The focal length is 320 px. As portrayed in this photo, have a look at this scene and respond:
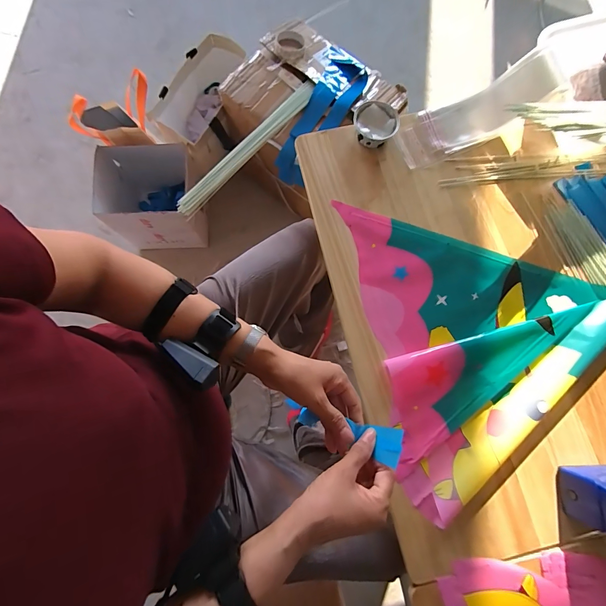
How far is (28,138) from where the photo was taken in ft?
4.047

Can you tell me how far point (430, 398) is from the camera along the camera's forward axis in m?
0.535

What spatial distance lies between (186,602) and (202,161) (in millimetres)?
1074

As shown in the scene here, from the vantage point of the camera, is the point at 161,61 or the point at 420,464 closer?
the point at 420,464

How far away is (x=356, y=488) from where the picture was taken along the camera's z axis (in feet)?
1.117

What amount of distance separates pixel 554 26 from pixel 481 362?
24.98 inches

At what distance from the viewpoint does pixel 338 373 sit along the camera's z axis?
1.315 ft

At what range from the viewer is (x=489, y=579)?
0.492 meters

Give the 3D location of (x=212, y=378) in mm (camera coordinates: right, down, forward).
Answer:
(-98, 82, 349)

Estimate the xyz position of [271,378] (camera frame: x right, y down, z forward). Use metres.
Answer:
(-0.037, 0.089, 0.380)

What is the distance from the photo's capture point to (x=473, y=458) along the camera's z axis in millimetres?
511

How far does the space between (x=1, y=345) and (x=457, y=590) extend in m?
0.652

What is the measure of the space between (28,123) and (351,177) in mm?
1401

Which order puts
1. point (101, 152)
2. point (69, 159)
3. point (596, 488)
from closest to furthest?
1. point (596, 488)
2. point (101, 152)
3. point (69, 159)

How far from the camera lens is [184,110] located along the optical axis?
1.121m

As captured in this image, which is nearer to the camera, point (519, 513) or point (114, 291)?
point (114, 291)

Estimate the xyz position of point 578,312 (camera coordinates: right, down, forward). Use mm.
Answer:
(480, 17, 565)

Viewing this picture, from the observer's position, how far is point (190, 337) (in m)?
0.372

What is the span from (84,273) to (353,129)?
0.526 meters

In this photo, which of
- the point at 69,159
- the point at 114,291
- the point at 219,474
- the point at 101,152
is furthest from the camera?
the point at 69,159

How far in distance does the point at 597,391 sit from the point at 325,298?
20.13 inches

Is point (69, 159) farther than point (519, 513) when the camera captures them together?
Yes

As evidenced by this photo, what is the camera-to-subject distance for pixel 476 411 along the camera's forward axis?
20.98 inches
